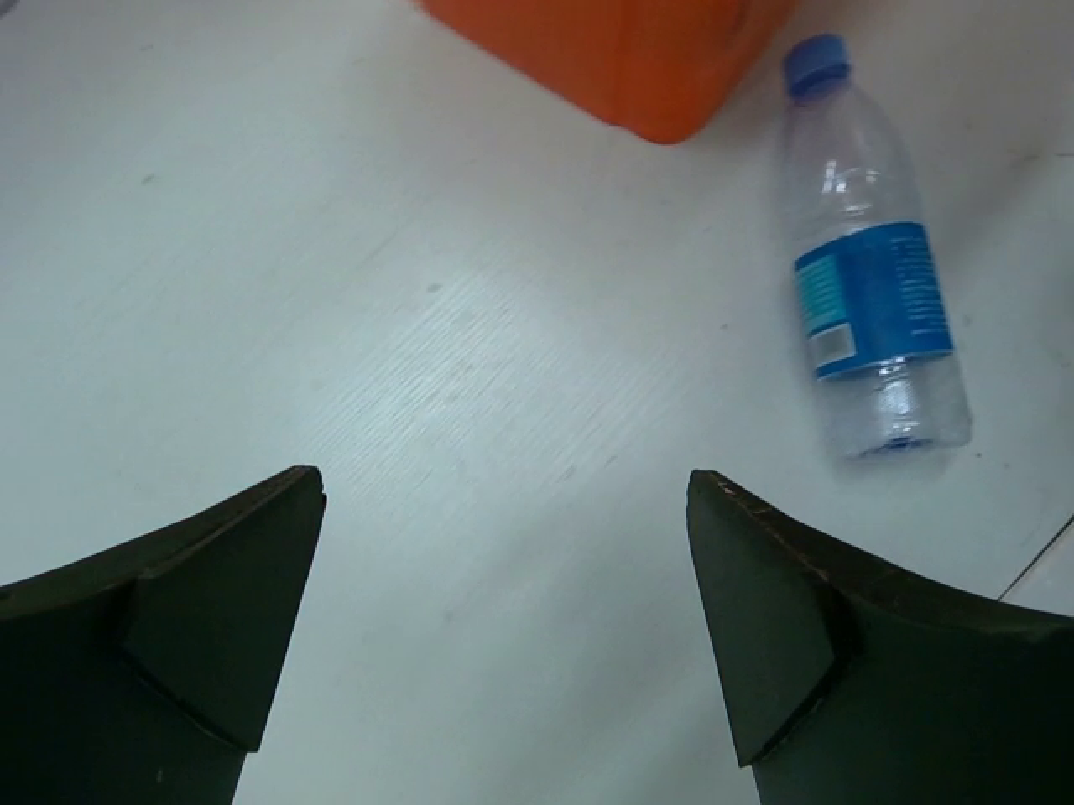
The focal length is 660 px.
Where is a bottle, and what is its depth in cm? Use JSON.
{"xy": [881, 347], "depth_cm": 30.4}
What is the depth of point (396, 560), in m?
0.367
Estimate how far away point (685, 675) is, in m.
0.348
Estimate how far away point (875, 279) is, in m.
0.307
